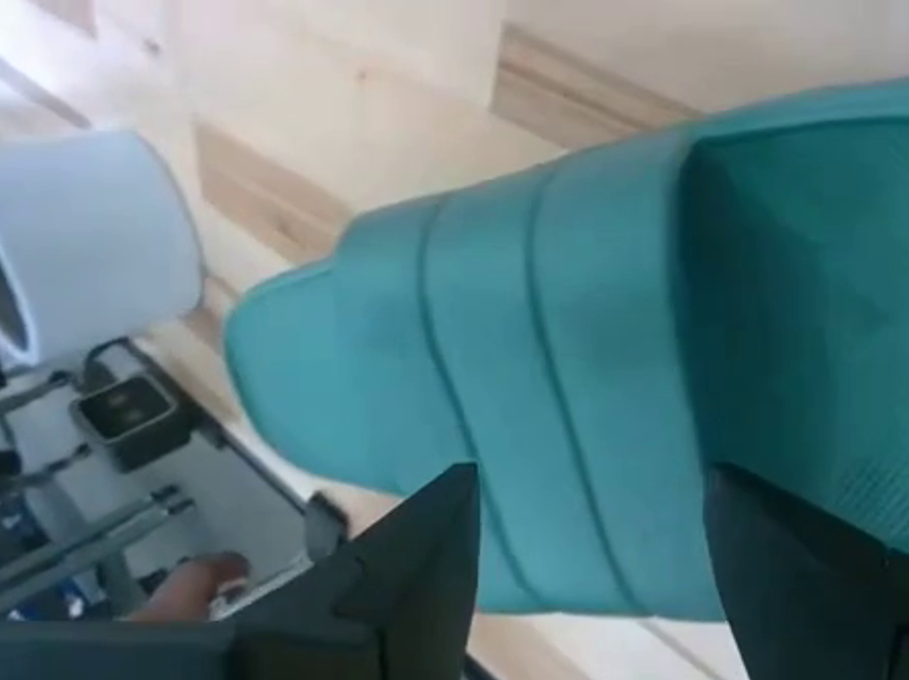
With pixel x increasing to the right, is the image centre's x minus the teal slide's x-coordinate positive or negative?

negative

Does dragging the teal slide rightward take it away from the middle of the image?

yes

